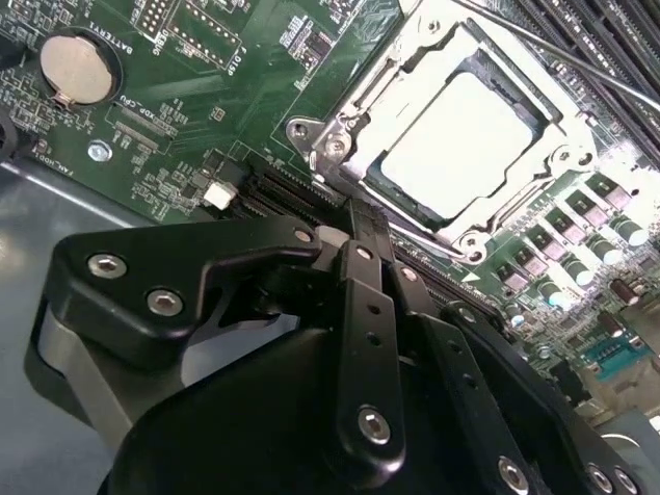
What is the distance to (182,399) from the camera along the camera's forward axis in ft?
0.21

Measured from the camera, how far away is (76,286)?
0.221ft

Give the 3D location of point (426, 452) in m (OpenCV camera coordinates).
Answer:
(0.017, 0.036, 0.072)

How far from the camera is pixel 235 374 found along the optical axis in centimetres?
7.1

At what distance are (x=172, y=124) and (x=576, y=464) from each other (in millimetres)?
147

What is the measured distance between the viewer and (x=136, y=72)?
0.13m

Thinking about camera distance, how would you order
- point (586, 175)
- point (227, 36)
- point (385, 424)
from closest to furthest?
point (385, 424), point (227, 36), point (586, 175)

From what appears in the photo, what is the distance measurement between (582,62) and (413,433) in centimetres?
13.5

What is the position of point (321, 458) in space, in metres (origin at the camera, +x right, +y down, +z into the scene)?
(-0.001, 0.033, 0.064)

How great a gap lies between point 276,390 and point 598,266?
0.18 metres

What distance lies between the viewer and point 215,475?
5.5cm

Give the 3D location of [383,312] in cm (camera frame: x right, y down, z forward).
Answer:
(1.2, 1.5, 9.7)

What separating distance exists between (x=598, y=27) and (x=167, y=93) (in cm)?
14.2

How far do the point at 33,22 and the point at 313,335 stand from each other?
4.91 inches

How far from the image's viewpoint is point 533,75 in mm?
138

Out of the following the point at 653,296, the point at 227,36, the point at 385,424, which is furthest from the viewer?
the point at 653,296

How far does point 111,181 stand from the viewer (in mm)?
151

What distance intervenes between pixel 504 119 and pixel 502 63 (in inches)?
0.70

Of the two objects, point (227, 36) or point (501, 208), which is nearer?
point (227, 36)

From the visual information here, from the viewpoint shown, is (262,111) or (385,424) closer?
(385,424)

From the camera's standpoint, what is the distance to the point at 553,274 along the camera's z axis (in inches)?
7.61

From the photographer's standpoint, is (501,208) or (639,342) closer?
(501,208)

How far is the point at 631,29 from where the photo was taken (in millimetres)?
133
